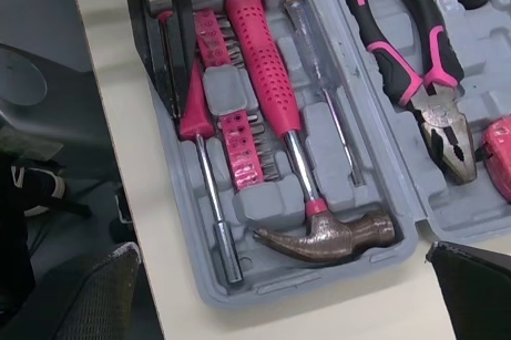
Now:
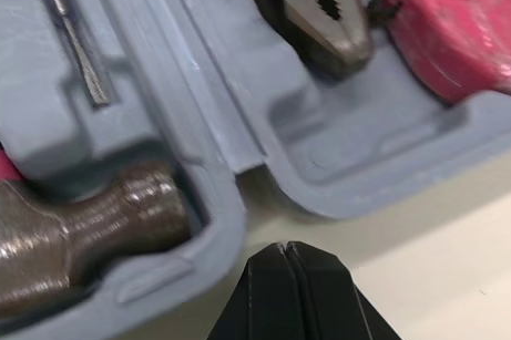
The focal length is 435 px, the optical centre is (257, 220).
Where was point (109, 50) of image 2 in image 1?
[366, 163]
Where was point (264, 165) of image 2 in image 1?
[425, 220]
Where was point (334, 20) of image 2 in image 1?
[460, 161]
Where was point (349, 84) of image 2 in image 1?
[463, 187]
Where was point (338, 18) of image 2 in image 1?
[462, 160]
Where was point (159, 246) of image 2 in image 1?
[383, 244]
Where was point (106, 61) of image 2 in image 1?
[363, 167]
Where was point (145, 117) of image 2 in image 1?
[377, 193]
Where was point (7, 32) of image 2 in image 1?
[329, 152]
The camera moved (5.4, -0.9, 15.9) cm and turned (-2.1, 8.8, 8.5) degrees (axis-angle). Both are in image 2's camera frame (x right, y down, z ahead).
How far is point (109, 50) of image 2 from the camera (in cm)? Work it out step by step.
In image 1: (366, 163)
Lens distortion: small
With the camera's turn undone = (366, 163) rotated by (2.1, -8.8, -8.5) degrees = (287, 138)
Shift in x = 287 - 109 = 178 px
Pixels from centre = 287 - 257 = 30 px
Depth = (focal length × move right - pixels from centre × move ahead) / shift = (435 × 5.4 - 30 × 15.9) / 178 = (2349 - 477) / 178 = 1872 / 178 = 10.5 cm
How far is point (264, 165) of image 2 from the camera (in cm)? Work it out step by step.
In image 1: (425, 220)
Lens distortion: small
With the camera's turn undone = (425, 220) rotated by (2.1, -8.8, -8.5) degrees = (350, 185)
Shift in x = 350 - 264 = 86 px
Pixels from centre = 350 - 257 = 93 px
Depth = (focal length × move right - pixels from centre × move ahead) / shift = (435 × 5.4 - 93 × 15.9) / 86 = (2349 - 1478.7) / 86 = 870.3 / 86 = 10.1 cm
